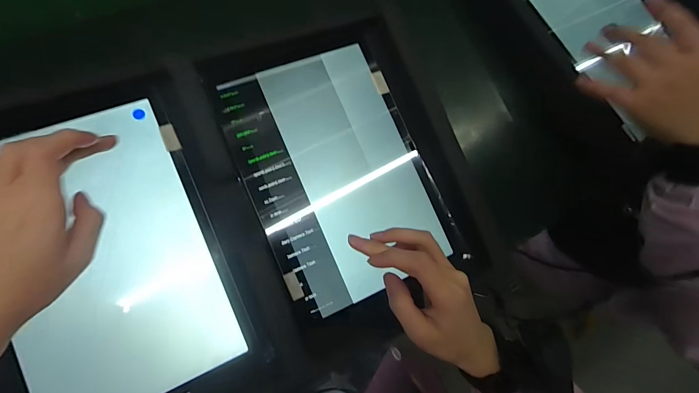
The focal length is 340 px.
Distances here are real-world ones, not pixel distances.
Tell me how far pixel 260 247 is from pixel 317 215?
5.7 cm

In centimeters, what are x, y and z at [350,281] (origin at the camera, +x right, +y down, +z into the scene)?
(0.1, 7.8, 31.2)

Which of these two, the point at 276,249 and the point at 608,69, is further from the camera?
the point at 608,69

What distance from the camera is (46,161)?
207mm

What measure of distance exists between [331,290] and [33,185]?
22.0 centimetres

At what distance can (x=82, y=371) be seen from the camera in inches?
10.43

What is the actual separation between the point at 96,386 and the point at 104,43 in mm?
282

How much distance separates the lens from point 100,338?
0.276 m

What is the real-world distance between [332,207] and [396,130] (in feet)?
0.338

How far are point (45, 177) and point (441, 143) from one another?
30.6 centimetres

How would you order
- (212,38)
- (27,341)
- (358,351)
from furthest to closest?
(358,351) → (212,38) → (27,341)

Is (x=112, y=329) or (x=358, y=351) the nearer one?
(x=112, y=329)

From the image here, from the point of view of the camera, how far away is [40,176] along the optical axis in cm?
20.5

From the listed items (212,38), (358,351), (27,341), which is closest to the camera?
(27,341)

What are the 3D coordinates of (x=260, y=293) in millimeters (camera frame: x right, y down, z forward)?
(-76, 83, 293)

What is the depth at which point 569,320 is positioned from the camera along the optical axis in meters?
0.565

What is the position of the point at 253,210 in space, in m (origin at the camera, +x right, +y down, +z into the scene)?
(-0.085, 0.013, 0.303)

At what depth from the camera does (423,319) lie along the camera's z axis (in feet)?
0.844

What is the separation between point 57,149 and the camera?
21.2cm

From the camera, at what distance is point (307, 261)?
305mm

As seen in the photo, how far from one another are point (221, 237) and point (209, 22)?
0.216 m

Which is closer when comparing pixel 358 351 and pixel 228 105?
pixel 228 105

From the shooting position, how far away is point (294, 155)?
319 millimetres
